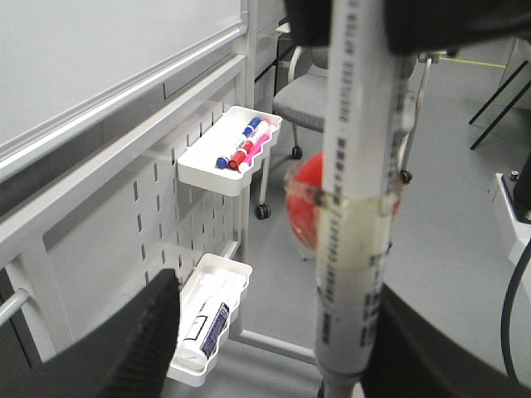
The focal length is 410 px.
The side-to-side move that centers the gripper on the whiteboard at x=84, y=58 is 0.132 m left.
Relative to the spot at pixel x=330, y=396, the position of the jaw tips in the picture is higher.
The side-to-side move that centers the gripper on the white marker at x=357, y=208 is 0.017 m right.
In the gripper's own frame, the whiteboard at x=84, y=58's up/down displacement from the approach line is 0.051 m up.
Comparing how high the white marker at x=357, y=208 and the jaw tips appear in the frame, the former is higher.
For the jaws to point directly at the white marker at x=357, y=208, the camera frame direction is up.
